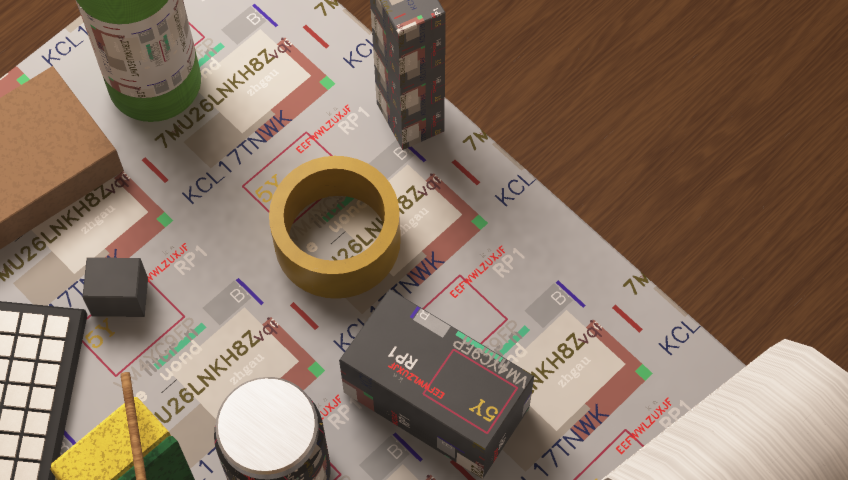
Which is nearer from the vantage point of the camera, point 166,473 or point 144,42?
point 166,473

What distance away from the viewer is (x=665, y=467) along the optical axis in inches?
32.63

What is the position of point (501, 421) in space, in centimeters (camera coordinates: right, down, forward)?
(5.4, 12.6, 121.4)

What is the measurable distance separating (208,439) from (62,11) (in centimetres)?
138.1

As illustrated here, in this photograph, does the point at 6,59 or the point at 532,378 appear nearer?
the point at 532,378

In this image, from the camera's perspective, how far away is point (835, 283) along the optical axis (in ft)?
7.71

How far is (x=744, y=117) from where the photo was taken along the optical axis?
2452 mm

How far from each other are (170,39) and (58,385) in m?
0.27

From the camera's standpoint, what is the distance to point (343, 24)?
1429 mm

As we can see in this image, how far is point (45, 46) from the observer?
1.42 metres

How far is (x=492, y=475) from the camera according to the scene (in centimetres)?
127.3

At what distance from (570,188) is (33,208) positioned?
118.9 centimetres

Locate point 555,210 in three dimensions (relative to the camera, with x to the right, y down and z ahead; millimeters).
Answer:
(103, -23, 1360)

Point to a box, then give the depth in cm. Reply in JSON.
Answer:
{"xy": [410, 67], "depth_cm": 126.8}

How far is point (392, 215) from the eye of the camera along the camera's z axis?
1.31m

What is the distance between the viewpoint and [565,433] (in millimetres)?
1286

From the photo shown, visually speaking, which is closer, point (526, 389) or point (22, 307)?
point (526, 389)

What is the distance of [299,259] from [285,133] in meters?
0.14
